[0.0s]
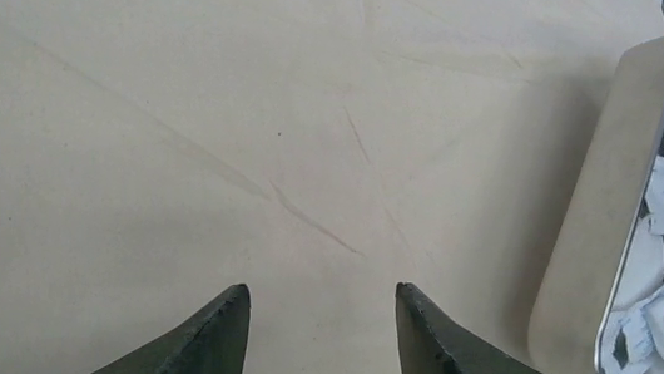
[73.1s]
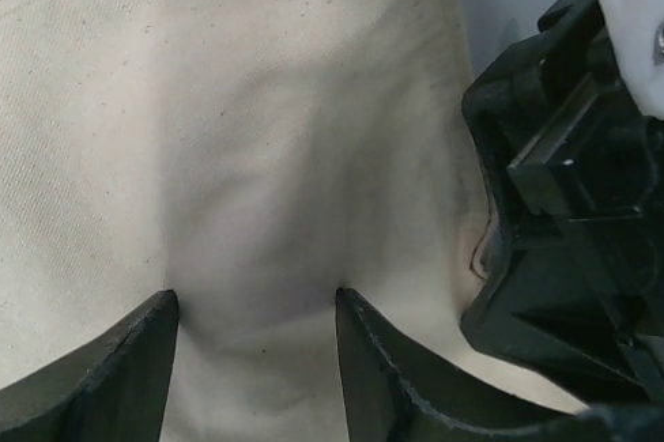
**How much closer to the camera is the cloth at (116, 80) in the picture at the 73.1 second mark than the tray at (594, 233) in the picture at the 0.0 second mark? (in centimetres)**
12.4 cm

